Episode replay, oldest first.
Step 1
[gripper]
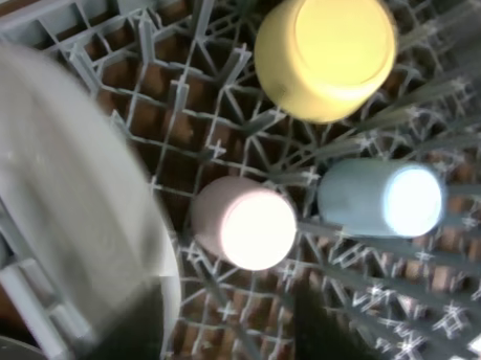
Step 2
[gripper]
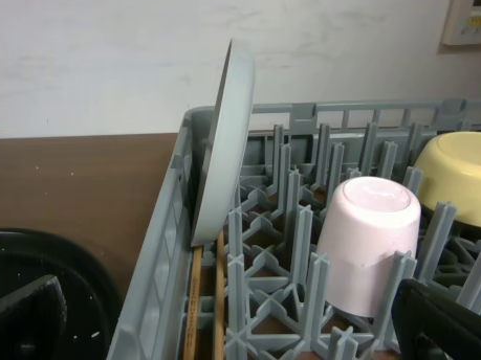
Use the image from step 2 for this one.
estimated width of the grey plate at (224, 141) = 23 millimeters
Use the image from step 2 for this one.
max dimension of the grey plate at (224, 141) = 150 millimeters
